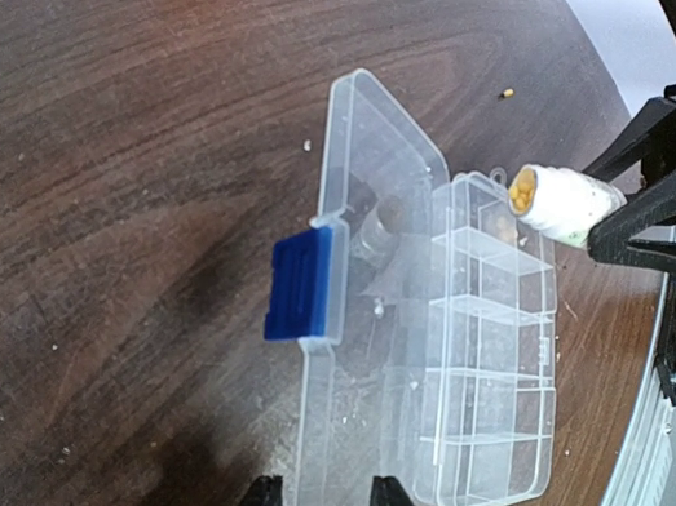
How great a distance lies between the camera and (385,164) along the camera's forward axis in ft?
0.407

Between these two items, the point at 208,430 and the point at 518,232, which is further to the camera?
the point at 518,232

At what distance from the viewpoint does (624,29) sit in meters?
0.403

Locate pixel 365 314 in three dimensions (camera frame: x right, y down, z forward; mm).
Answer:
(7, 16, 110)

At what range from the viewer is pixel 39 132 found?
3.78 inches

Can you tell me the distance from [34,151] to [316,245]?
0.080 meters

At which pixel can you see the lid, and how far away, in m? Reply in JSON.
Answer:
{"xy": [370, 207], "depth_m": 0.115}

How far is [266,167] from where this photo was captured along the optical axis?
13.4cm

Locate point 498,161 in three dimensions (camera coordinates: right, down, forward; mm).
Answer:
(82, -47, 210)

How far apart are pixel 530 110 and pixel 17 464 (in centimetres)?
29.9

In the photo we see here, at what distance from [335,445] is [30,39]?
0.468 feet

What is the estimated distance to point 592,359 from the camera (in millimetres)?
230

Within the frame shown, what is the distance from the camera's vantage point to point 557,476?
0.190 metres

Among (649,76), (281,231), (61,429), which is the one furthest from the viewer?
(649,76)

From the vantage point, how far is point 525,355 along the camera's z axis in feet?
0.523

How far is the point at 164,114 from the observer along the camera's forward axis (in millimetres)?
118

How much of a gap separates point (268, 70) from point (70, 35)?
0.224 feet

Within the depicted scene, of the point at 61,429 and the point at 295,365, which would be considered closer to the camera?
the point at 61,429

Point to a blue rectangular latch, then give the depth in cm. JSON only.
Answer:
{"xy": [299, 284], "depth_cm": 9.4}
